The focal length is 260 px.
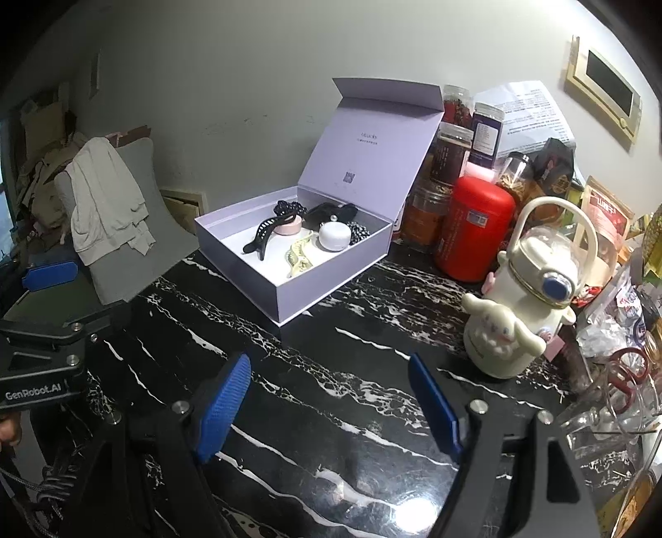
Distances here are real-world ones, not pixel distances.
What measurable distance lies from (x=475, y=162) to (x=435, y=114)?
0.367 ft

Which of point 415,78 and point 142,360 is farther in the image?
point 415,78

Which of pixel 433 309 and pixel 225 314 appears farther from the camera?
pixel 433 309

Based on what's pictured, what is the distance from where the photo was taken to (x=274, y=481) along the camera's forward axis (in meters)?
0.157

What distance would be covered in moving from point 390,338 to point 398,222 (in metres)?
0.235

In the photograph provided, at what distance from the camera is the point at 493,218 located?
0.965 ft

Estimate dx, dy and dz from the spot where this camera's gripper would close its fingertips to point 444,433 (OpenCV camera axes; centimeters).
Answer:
(3.7, 1.2, -6.2)

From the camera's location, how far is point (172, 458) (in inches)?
1.84

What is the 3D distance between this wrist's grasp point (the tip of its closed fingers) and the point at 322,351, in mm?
140

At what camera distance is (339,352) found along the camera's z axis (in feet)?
0.867

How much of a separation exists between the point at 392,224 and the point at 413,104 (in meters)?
0.237

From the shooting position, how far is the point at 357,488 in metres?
0.157

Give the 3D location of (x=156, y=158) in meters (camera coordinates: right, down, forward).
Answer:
(-0.795, -0.591, 0.865)

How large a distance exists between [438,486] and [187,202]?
3.774ft

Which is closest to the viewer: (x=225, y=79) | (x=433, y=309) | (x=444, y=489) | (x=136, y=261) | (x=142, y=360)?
(x=444, y=489)

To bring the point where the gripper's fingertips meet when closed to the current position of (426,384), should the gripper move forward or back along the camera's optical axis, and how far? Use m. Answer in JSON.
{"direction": "back", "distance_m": 0.041}

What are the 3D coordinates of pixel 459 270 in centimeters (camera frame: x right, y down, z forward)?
(20.6, -2.5, 36.3)

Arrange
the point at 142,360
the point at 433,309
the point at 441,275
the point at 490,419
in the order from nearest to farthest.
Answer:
the point at 490,419 → the point at 142,360 → the point at 433,309 → the point at 441,275

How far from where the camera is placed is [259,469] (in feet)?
0.535

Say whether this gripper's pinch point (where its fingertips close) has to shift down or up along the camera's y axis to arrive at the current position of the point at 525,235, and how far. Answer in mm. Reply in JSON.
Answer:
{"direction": "up", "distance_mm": 86}

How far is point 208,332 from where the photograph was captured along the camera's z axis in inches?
10.52

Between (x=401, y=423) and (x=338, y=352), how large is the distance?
0.100 m

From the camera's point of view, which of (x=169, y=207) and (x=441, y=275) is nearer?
(x=441, y=275)

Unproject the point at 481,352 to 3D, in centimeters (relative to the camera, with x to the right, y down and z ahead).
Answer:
(16.1, 7.0, 22.8)

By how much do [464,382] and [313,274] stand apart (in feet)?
0.690

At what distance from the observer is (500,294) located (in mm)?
202

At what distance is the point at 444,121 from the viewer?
37.7 cm
